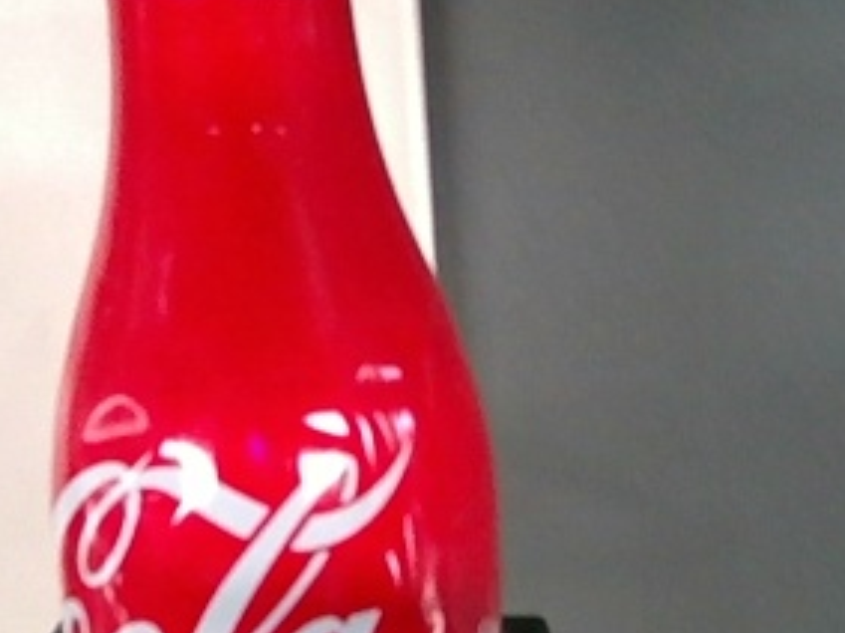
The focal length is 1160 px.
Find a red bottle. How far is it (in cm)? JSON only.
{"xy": [273, 515], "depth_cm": 10.4}
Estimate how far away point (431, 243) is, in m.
0.294
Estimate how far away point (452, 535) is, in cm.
11.2
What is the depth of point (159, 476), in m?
0.105
